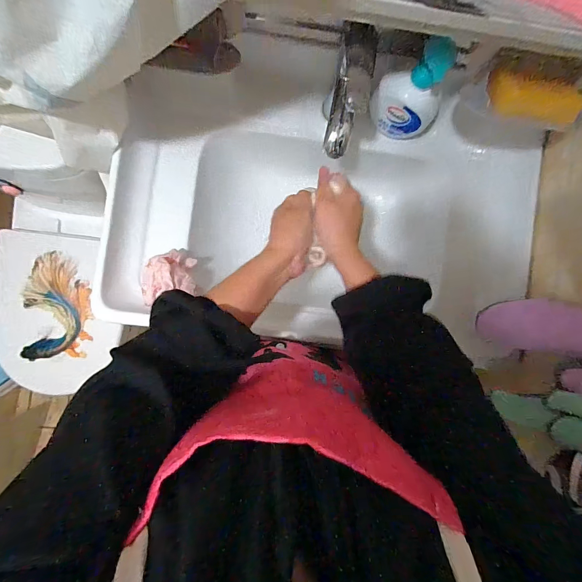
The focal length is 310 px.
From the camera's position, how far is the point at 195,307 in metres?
0.351

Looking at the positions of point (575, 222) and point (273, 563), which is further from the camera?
point (575, 222)

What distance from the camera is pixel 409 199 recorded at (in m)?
0.621

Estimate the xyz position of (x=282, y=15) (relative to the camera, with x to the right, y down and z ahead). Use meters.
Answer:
(-0.011, -0.365, 0.418)

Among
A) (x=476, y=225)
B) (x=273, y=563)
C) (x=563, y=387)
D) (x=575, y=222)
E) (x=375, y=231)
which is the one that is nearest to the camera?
(x=273, y=563)

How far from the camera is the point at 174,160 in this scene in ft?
1.796

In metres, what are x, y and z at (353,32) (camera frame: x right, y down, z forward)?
(0.085, -0.351, 0.427)

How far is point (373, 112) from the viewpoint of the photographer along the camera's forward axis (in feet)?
1.743

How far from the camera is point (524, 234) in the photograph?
0.530 metres

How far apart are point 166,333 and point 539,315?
0.465 meters

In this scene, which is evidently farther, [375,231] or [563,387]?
[375,231]

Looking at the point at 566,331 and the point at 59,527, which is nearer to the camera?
the point at 59,527

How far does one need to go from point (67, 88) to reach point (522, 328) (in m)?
0.602

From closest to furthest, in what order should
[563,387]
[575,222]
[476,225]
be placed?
1. [563,387]
2. [575,222]
3. [476,225]

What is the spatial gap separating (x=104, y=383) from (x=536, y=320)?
506 millimetres

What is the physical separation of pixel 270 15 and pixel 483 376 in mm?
576

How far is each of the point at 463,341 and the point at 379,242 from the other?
26.9 centimetres

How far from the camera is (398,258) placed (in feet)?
2.171

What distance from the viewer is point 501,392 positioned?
432 millimetres

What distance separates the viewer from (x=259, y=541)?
6.89 inches

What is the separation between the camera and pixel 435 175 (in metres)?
0.579

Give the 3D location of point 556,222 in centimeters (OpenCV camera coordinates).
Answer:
(43.1, -11.1, 51.0)

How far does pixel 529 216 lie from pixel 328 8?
0.439m
